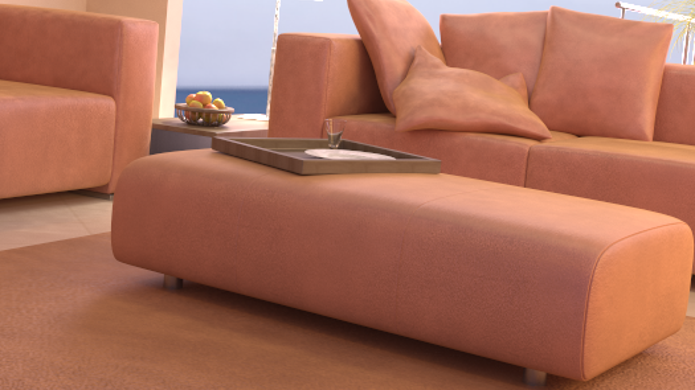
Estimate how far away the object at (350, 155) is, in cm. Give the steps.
Edge pixels: (305, 152), (395, 157)
Real span ≈ 23.5 cm
Span in pixels = √((395 - 305)² + (157 - 152)²) = 90 px
Focal length ≈ 1170 px
Distance from the camera = focal length × real span / span in pixels = 1170 × 23.5 / 90 = 305.5 cm
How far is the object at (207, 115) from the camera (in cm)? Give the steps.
Edge pixels: (174, 113), (231, 118)
Real span ≈ 22.3 cm
Span in pixels = √((231 - 174)² + (118 - 113)²) = 57 px
Distance from the camera = focal length × real span / span in pixels = 1170 × 22.3 / 57 = 457.7 cm
